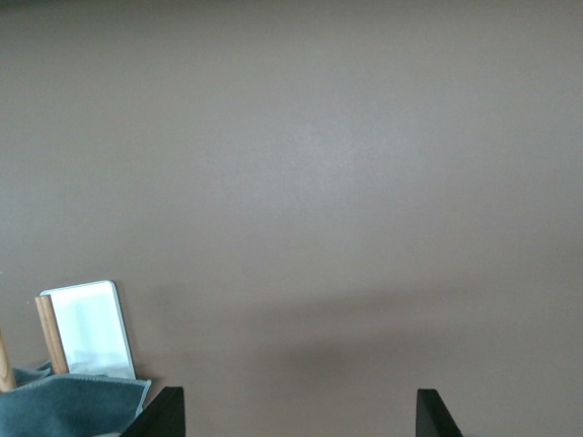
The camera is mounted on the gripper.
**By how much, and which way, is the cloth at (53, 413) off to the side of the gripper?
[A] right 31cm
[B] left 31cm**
[B] left 31cm

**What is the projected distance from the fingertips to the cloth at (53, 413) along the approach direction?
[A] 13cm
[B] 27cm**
[B] 27cm

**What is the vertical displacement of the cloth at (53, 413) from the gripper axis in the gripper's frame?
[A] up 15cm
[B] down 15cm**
[B] down 15cm

